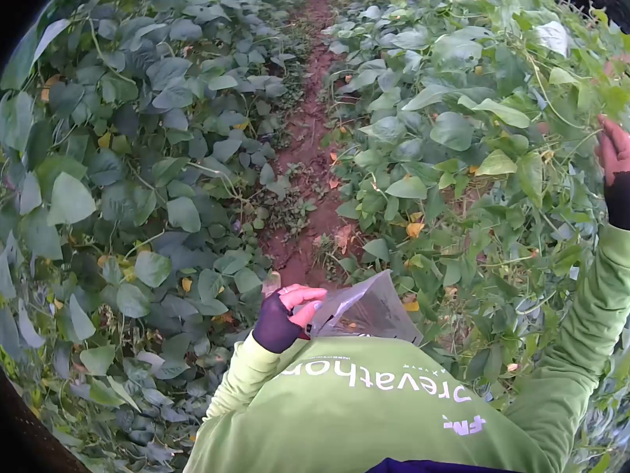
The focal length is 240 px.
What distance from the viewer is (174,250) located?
65.8 centimetres

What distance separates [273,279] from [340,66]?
4.557 ft

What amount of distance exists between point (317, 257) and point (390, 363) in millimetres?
1098

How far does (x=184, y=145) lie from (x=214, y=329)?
778 mm

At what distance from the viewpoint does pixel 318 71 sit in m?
1.853

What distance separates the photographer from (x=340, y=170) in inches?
45.50

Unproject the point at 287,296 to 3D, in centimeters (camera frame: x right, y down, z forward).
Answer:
(-4.3, 9.1, 36.1)

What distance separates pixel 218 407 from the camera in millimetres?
307

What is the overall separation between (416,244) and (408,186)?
319 mm

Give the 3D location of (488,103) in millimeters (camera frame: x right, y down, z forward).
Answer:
(234, -185, 230)

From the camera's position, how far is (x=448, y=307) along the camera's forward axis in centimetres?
67.7

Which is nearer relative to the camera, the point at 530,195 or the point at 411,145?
the point at 530,195

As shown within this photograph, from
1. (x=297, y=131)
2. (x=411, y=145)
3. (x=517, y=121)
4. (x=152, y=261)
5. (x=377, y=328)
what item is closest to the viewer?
(x=517, y=121)

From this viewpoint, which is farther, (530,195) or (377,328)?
(377,328)

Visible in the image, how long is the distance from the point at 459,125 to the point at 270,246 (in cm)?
121.3

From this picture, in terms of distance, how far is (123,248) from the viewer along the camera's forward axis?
620mm

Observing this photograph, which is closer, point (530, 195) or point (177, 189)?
point (530, 195)

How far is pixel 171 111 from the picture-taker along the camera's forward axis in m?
0.561

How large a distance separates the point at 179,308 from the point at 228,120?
0.808m

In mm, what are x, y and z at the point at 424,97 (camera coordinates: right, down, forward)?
(236, -310, 431)

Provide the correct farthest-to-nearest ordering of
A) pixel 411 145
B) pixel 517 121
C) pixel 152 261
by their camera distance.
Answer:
pixel 411 145
pixel 152 261
pixel 517 121

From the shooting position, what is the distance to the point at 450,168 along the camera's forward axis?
1.592ft

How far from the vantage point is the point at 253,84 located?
1041mm
